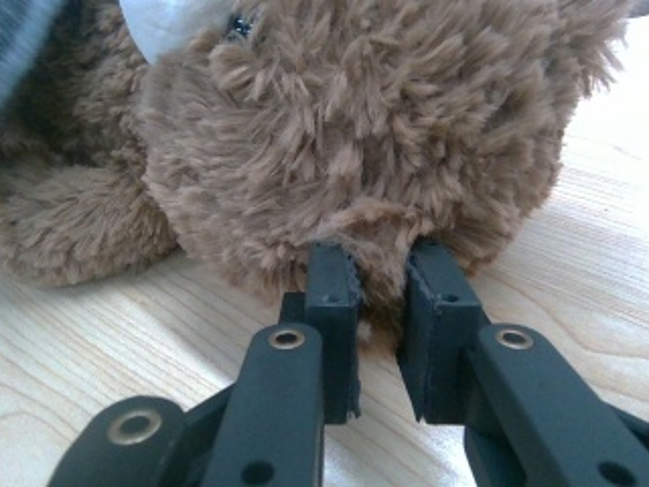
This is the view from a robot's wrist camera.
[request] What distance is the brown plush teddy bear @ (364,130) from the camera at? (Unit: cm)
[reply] 7.9 cm
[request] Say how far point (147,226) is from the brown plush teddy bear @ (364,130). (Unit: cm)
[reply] 12.6 cm
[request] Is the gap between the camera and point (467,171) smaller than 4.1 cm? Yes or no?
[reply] no
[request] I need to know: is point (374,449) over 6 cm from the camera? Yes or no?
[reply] yes
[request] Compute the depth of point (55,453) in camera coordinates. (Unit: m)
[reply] 0.134 m
